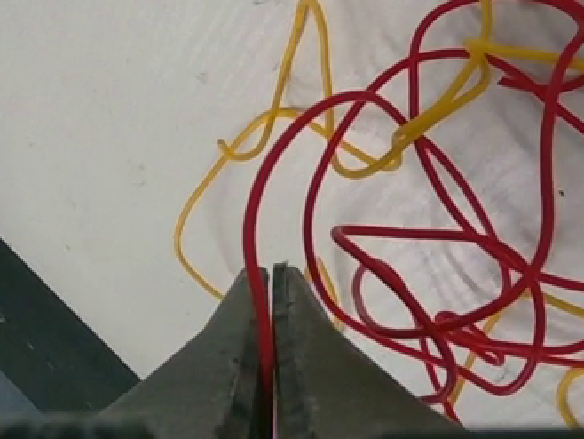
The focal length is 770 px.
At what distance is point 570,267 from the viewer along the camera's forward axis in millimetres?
180

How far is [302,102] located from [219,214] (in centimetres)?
6.0

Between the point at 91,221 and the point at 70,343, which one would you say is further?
the point at 70,343

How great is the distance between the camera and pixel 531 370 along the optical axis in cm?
20.5

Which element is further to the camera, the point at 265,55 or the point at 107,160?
the point at 107,160

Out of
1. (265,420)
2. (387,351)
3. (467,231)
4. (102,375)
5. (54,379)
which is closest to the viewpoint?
(265,420)

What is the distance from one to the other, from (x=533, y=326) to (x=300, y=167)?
0.240ft

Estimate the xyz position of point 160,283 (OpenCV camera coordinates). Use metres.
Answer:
(-0.050, 0.024, 0.289)

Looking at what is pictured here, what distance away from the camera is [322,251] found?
22.7 cm

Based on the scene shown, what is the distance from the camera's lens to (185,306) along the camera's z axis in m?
0.29

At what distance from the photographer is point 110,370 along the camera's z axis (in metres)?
0.36

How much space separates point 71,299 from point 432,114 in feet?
0.72

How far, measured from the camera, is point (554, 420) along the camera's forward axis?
0.21 metres

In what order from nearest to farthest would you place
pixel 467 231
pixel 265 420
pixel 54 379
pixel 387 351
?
pixel 265 420 → pixel 467 231 → pixel 387 351 → pixel 54 379

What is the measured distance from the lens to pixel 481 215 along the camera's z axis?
0.610ft

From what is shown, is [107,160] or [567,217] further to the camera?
[107,160]

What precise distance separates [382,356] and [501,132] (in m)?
0.09

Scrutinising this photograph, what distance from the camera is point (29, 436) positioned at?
3.3 cm

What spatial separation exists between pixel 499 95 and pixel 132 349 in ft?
0.72

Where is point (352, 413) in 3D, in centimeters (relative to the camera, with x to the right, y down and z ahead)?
(0.6, 2.0, 7.9)

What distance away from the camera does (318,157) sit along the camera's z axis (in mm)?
206

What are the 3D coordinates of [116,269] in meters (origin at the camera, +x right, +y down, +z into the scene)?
(-0.069, 0.019, 0.301)

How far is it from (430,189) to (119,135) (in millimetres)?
111
